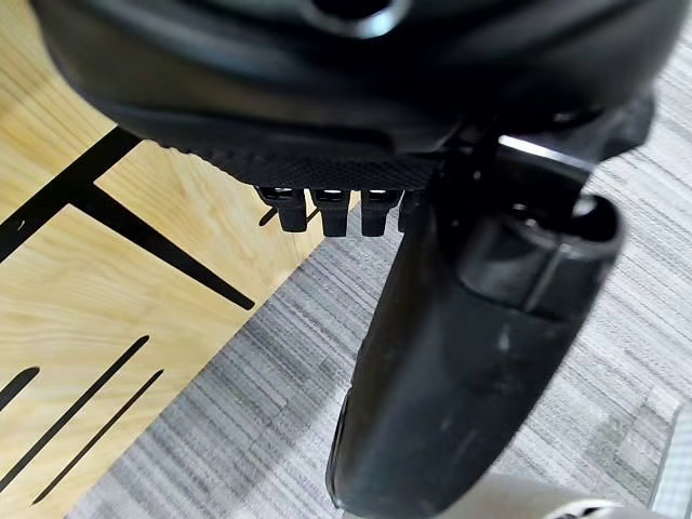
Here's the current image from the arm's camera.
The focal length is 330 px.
Need depth of point column 309, row 470 from the camera. No need to be exact. Tell me briefly.
About 538 mm.
Need depth of point column 214, row 157 from the camera. No need to be exact. Tell me briefly.
About 75 mm.
Need depth of point column 635, row 491 from the camera. No need to be exact. Tell me briefly.
About 540 mm.
Need depth of point column 344, row 374 from the camera. No need to be exact. Tell me briefly.
About 581 mm.
Need depth of point column 350, row 328 from the camera. No need to be exact. Tell me briefly.
About 608 mm.
Need depth of point column 42, row 76 from the camera. No need to be exact. Tell me briefly.
About 117 mm.
Does the gap between the lens and point column 159, row 29 exceed 70 mm? Write 1 for yes and 0 for no.
0
Kindly provide the distance between point column 42, row 76 and point column 159, row 29. No need to be exact. Tell me briefly.
Around 126 mm, point to point.
